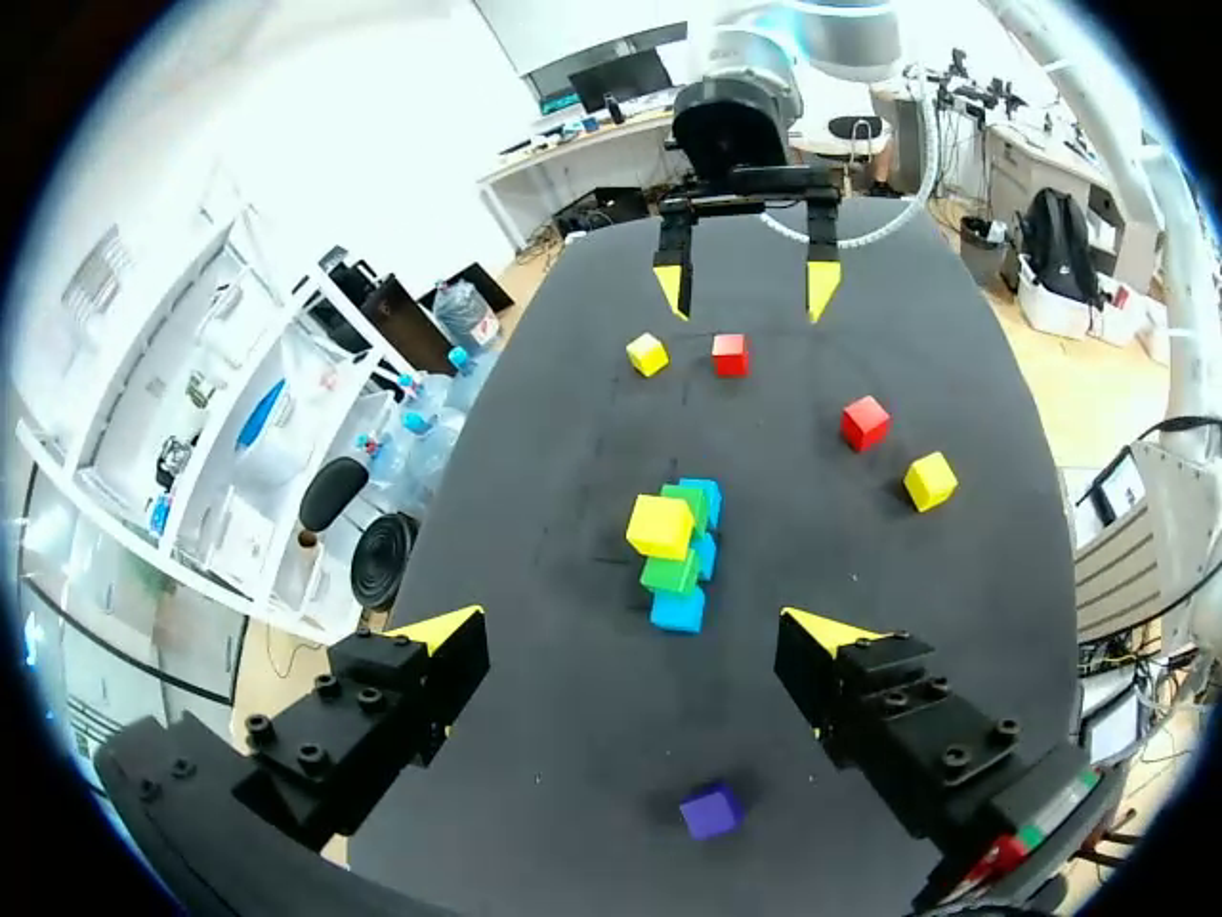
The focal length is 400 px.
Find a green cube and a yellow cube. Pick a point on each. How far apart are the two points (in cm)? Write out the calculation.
Green cube: at (663, 574), depth ≈ 25.1 cm
Yellow cube: at (659, 526), depth ≈ 23.8 cm
Difference in the image plane ≈ 3.4 cm
Depth difference = 25.1 − 23.8 = 1.3 cm
Distance = √(difference in the image plane² + depth difference²) = √(3.4² + 1.3²) = 3.6 cm
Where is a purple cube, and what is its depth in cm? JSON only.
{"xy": [718, 801], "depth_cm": 18.4}
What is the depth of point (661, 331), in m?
0.468
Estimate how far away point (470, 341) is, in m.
1.940
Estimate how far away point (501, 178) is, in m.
2.306
